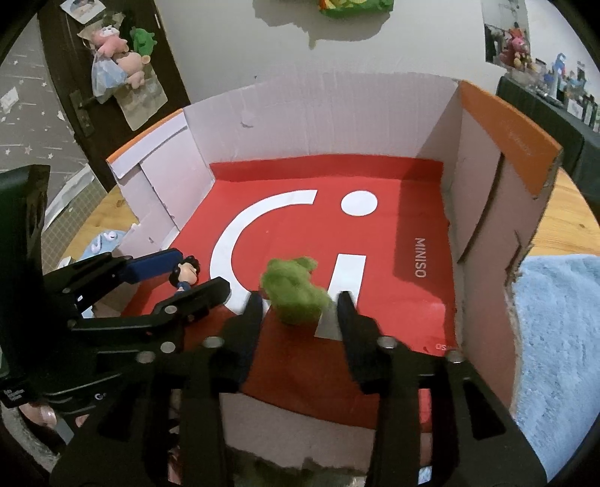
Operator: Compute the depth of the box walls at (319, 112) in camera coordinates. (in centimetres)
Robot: about 18.3 cm
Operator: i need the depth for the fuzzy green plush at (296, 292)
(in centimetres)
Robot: about 12.4 cm
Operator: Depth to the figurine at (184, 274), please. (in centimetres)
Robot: about 15.9 cm
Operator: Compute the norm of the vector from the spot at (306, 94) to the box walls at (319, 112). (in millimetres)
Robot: about 20 mm
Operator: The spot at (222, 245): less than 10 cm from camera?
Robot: nope
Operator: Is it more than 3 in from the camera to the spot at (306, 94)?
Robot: yep
